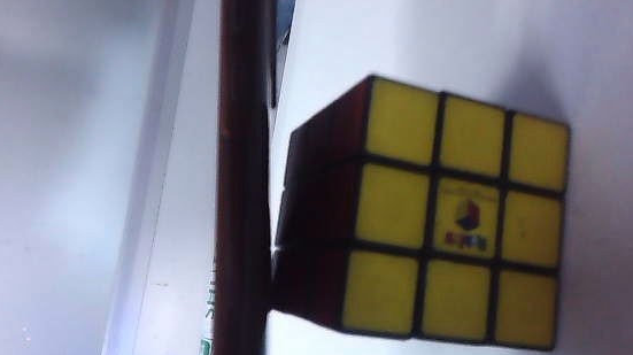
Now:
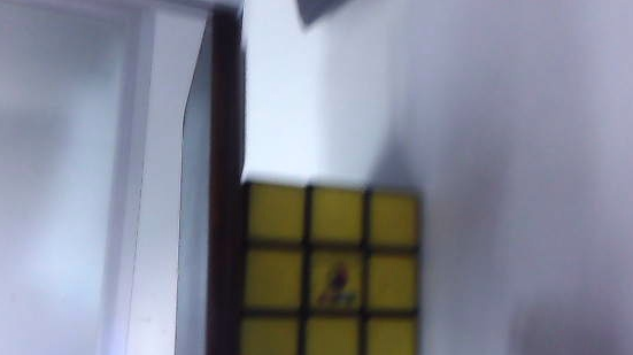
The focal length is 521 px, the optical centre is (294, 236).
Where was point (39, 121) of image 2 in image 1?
[69, 66]
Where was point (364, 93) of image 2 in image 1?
[479, 16]
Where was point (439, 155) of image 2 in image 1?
[607, 73]
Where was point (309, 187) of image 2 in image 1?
[444, 95]
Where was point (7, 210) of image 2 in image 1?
[28, 157]
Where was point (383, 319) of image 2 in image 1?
[519, 274]
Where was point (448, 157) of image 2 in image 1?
[624, 74]
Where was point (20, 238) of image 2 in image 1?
[39, 187]
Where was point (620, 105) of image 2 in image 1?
out of view
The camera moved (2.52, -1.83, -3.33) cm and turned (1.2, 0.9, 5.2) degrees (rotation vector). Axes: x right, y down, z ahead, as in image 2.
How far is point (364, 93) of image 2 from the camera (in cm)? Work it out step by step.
Same point in image 1: (479, 16)
Lens distortion: small
Corrected for the turn = (479, 16) rotated by (-1.2, -0.9, -5.2) degrees = (448, 15)
Shift in x = 448 - 364 = 84 px
Pixels from centre = 448 - 294 = 154 px
Depth = (focal length × move right - pixels from centre × move ahead) / shift = (521 × 2.52 - 154 × (-3.33)) / 84 = (1312.92 - (-512.82)) / 84 = 1825.74 / 84 = 21.7 cm
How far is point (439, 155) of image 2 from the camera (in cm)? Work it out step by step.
Same point in image 1: (607, 73)
Lens distortion: small
Corrected for the turn = (607, 73) rotated by (-1.2, -0.9, -5.2) degrees = (579, 59)
Shift in x = 579 - 439 = 140 px
Pixels from centre = 579 - 294 = 285 px
Depth = (focal length × move right - pixels from centre × move ahead) / shift = (521 × 2.52 - 285 × (-3.33)) / 140 = (1312.92 - (-949.05)) / 140 = 2261.97 / 140 = 16.2 cm
